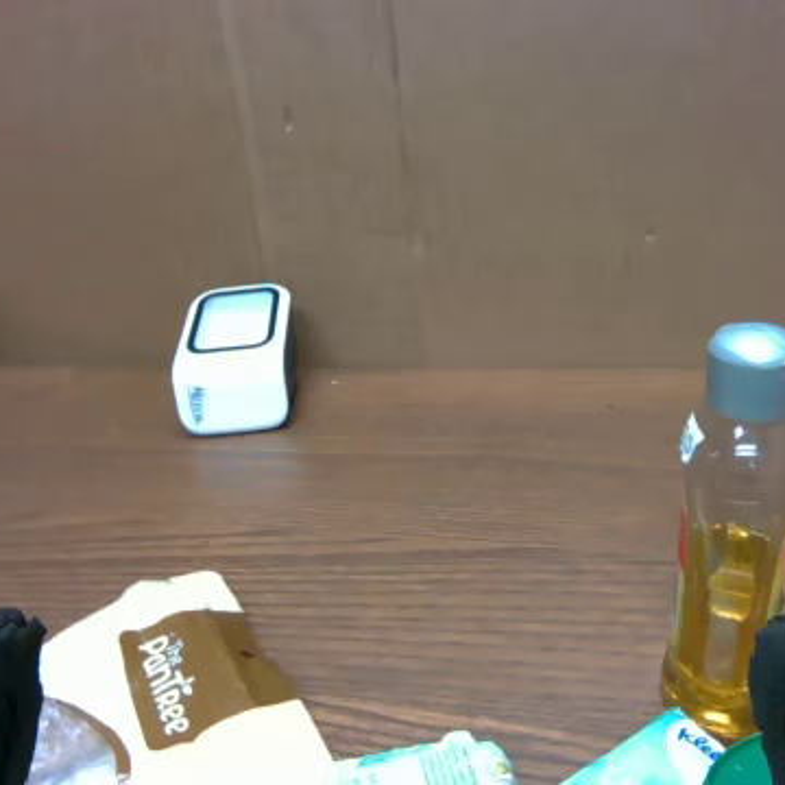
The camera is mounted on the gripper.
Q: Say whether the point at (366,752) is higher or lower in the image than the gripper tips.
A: lower
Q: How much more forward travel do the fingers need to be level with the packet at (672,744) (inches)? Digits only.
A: 4
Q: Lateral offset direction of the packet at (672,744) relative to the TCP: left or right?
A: right
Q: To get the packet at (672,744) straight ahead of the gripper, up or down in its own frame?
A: down
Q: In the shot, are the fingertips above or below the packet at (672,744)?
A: above
